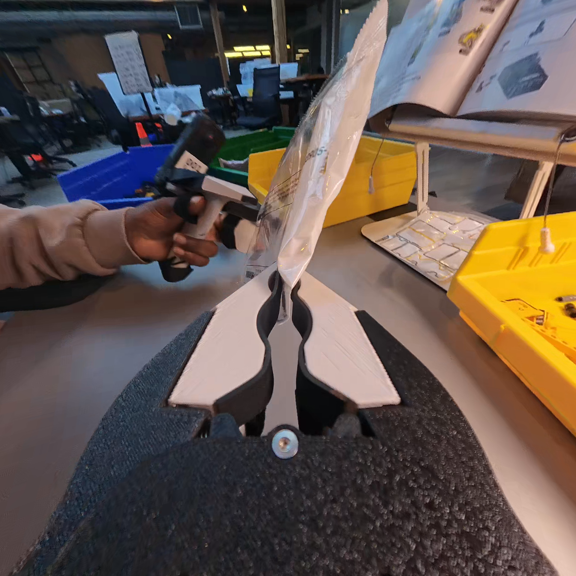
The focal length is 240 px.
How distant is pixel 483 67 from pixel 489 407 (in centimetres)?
31.4

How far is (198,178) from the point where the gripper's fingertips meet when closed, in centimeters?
15.9

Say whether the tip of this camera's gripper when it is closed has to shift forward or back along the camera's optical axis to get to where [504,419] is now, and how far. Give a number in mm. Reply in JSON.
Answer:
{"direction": "forward", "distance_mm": 33}

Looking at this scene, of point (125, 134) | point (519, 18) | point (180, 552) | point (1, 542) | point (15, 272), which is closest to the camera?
point (180, 552)

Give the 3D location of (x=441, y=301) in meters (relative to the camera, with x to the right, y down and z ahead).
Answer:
(0.182, 0.016, 0.286)

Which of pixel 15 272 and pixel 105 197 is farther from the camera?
pixel 105 197

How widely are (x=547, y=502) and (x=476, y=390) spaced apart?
72 millimetres

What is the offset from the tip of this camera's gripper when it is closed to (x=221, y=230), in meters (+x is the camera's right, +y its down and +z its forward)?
(-0.090, -0.063, 0.172)

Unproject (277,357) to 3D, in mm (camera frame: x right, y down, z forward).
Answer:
(-10, 71, 245)

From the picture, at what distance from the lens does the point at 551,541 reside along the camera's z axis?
0.449 ft

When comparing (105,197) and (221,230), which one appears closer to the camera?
(221,230)

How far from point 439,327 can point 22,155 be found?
5.541m

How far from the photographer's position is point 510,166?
2.745 meters

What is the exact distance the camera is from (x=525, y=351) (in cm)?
17.9

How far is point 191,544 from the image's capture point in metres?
0.039

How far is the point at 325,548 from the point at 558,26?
34.4 centimetres

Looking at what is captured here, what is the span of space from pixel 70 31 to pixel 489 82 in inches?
317.67

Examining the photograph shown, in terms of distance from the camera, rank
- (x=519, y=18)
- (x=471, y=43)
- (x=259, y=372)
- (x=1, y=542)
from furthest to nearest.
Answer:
1. (x=471, y=43)
2. (x=519, y=18)
3. (x=1, y=542)
4. (x=259, y=372)

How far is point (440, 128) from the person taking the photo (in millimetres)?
263

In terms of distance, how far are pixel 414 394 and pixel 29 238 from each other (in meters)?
0.418

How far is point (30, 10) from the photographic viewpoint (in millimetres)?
4480

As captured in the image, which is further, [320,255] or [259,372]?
[320,255]

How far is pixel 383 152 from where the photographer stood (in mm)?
525

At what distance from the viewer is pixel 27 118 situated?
3.294 meters

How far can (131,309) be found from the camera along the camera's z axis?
0.318 meters

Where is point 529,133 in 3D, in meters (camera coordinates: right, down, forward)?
(0.202, -0.129, 0.202)

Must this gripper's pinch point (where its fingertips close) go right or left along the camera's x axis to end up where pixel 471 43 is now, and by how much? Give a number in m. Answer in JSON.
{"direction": "right", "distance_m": 0.176}
